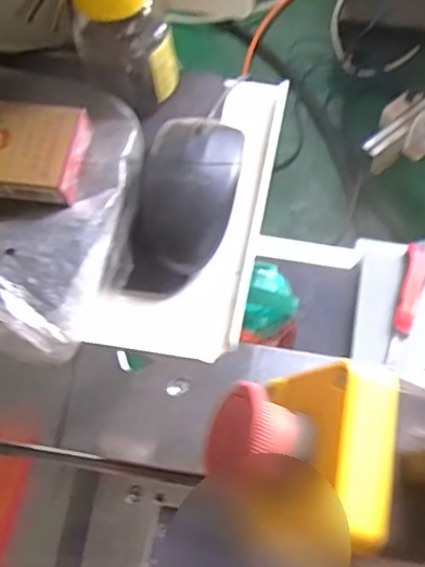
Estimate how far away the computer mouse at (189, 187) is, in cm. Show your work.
Opposite edges: (208, 117), (173, 273)
Actual size ≈ 10.2 cm
Size in pixels = √((208 - 173)² + (273 - 117)²) = 160 px
Focal length ≈ 640 px
Distance = focal length · actual size / size in pixels = 640 · 10.2 / 160 = 40.8 cm
